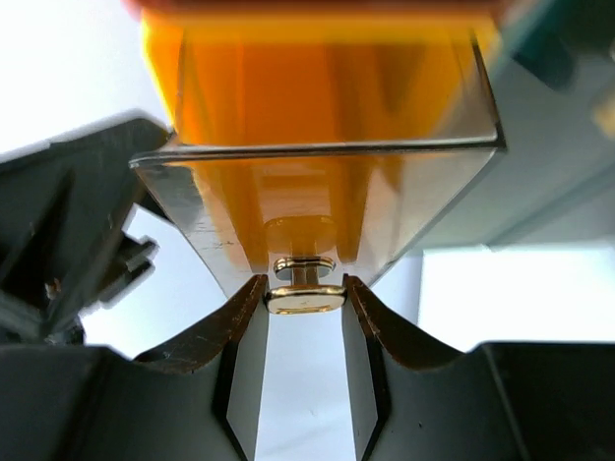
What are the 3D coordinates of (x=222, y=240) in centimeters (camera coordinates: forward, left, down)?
(11.3, 2.5, 0.3)

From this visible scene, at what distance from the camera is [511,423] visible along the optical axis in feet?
0.097

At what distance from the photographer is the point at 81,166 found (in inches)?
5.78

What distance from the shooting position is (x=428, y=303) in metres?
0.509

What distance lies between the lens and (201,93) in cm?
8.1

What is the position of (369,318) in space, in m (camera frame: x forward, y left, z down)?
(0.093, -0.015, 0.021)

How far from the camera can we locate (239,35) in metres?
0.082

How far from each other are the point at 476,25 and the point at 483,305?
35.0 cm

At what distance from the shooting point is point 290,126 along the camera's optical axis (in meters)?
0.079

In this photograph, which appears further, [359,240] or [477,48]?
[359,240]

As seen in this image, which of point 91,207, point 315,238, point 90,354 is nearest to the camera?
point 90,354

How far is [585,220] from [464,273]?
172 mm

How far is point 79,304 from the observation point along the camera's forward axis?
15.6 cm

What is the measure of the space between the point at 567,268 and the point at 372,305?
0.775 ft

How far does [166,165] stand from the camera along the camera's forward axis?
79mm

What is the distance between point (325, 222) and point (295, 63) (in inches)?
1.61

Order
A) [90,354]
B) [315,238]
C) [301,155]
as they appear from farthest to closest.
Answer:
[315,238] > [301,155] > [90,354]

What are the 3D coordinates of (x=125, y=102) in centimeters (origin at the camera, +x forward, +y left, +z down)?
(49.2, 23.4, -16.4)

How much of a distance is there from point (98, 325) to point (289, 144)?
57.7cm

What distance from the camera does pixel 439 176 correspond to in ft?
0.280

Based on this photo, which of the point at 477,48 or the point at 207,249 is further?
the point at 207,249

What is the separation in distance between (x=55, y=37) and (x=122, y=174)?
1.478 ft

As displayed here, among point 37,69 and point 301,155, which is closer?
point 301,155
